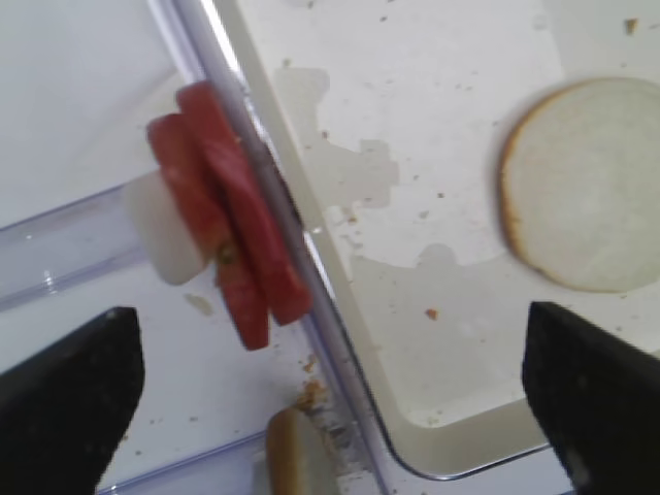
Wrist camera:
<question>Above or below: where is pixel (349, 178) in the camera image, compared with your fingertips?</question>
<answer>above</answer>
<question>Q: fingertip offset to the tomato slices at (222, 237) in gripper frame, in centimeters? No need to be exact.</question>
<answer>left: 4, up: 0, forward: 6</answer>
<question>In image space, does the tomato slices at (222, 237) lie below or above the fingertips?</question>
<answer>above</answer>
